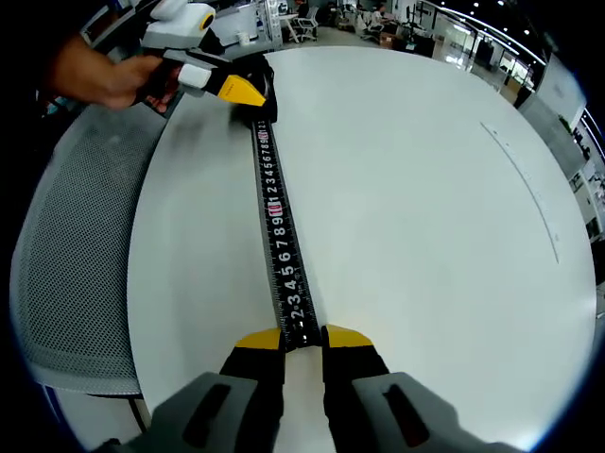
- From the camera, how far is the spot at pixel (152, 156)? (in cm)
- Roughly 24.4 cm from the viewpoint.
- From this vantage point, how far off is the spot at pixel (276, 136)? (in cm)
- The depth is 20.5 cm.
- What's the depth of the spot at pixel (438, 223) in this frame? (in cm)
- Roughly 15.1 cm.
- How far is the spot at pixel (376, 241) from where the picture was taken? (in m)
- Approximately 0.149 m.
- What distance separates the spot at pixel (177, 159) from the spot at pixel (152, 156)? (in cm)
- Roughly 10.2 cm.
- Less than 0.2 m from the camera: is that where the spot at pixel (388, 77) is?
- nope
